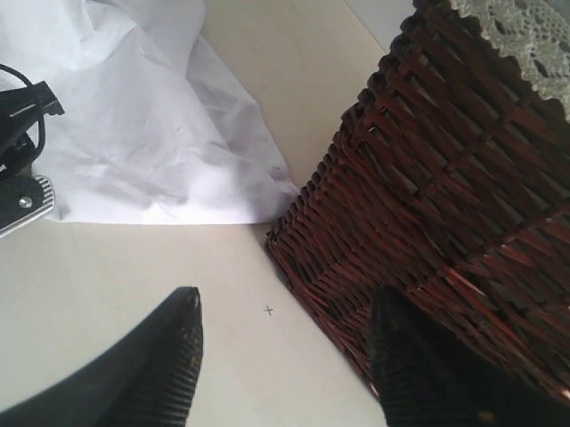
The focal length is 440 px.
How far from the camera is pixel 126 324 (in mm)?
375

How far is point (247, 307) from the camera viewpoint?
417 millimetres

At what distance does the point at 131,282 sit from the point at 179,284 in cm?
4.2

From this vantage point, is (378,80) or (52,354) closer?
(378,80)

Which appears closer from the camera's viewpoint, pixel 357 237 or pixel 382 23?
pixel 357 237

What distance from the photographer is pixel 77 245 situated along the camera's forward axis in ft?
1.28

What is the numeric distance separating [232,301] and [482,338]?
0.726 feet

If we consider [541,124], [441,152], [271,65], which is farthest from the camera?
[271,65]

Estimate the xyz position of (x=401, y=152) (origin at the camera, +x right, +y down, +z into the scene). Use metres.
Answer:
(0.068, -0.025, 0.253)

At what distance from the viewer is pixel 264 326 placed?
416mm

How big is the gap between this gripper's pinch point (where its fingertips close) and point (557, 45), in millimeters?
143

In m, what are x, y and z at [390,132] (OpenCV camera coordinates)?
(0.062, -0.036, 0.253)

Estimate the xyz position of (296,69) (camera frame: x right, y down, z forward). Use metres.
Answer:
(0.016, -0.166, 0.579)

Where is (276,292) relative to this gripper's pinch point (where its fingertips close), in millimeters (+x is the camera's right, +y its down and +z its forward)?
(-9, 62, 314)

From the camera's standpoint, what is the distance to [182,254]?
1.371ft

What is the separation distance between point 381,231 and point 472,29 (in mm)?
141

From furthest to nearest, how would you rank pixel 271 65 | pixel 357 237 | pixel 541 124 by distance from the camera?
pixel 271 65 > pixel 357 237 > pixel 541 124

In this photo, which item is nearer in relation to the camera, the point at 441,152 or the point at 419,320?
the point at 419,320

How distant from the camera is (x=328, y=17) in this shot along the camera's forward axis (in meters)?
0.65

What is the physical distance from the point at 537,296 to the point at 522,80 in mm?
117

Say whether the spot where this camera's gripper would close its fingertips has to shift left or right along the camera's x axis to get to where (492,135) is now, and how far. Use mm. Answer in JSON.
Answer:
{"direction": "right", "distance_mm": 96}

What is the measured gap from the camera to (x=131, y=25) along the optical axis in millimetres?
499

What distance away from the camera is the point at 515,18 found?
0.567ft

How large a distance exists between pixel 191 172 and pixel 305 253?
156mm

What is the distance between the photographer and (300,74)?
578mm

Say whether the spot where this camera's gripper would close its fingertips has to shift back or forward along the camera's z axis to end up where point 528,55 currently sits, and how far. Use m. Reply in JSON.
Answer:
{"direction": "forward", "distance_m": 0.054}

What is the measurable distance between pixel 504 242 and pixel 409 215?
0.185 feet
